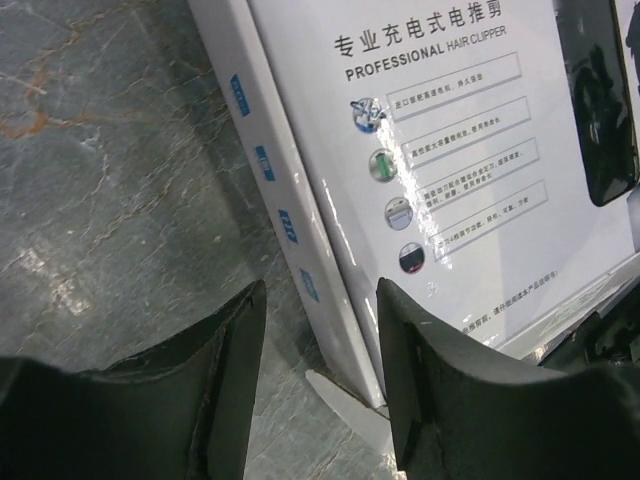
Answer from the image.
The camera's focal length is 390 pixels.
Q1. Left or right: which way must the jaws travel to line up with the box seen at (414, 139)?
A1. right

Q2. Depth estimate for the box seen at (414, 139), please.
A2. 0.159 m

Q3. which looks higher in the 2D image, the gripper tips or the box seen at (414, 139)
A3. the box seen at (414, 139)

